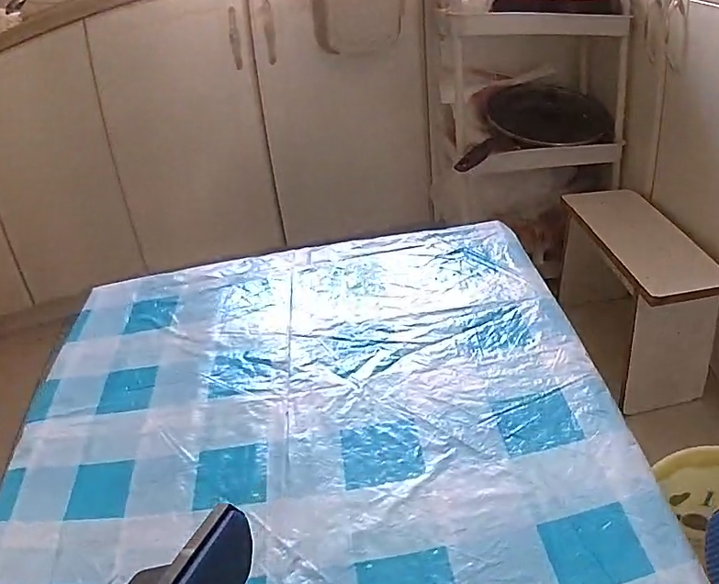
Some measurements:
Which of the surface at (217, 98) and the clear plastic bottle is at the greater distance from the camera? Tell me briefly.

The camera can't see the clear plastic bottle from here.

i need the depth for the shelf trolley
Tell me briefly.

Approximately 35.9 inches.

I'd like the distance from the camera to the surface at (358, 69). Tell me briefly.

Looks like 45.8 inches.

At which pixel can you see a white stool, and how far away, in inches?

(648, 268), 31.8 inches

